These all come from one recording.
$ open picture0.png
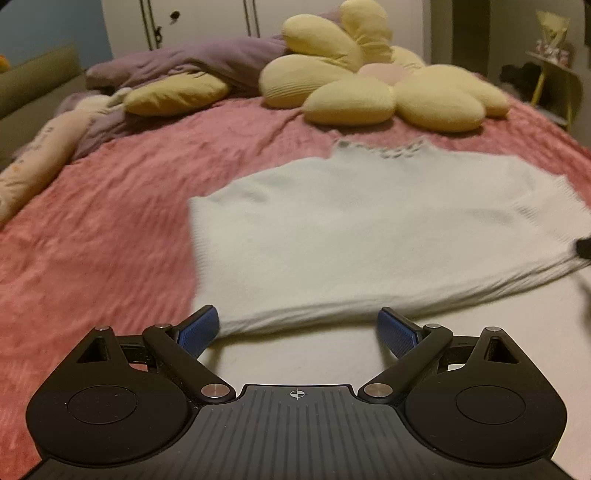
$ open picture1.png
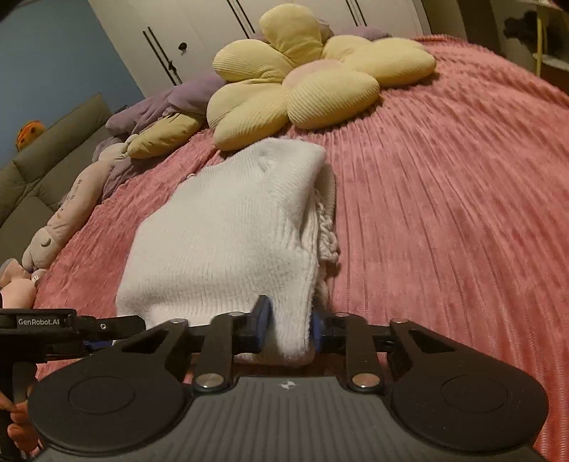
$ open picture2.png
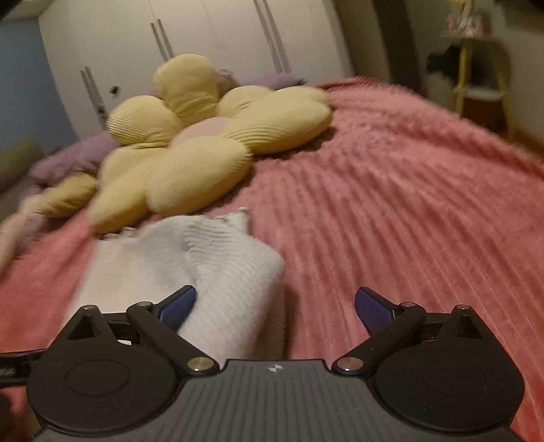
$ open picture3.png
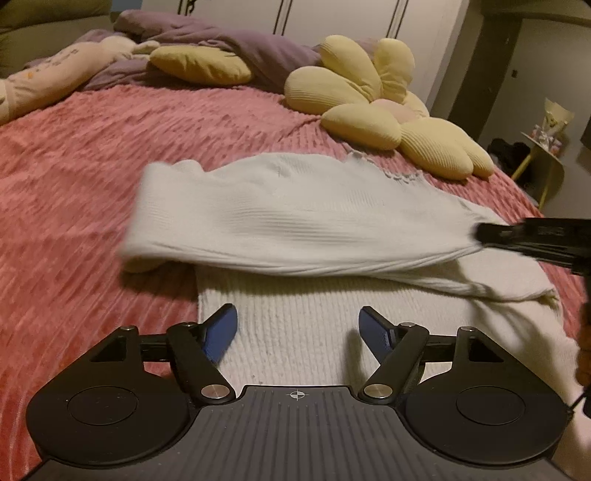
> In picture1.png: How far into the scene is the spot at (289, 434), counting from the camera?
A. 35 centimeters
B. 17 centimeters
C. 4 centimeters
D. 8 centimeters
C
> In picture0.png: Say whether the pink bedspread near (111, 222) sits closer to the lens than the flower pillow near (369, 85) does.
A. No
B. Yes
B
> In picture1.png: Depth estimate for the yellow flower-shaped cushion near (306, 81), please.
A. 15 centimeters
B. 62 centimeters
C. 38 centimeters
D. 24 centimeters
C
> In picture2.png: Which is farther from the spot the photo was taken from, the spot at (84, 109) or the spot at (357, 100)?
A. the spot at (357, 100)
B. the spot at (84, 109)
B
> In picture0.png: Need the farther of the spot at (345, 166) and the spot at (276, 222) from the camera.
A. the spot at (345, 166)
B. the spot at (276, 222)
A
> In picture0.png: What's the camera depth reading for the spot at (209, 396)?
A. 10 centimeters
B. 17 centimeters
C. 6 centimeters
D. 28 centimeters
C
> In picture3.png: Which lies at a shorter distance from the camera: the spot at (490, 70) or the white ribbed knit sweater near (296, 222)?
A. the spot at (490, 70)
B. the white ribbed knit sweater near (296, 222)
B
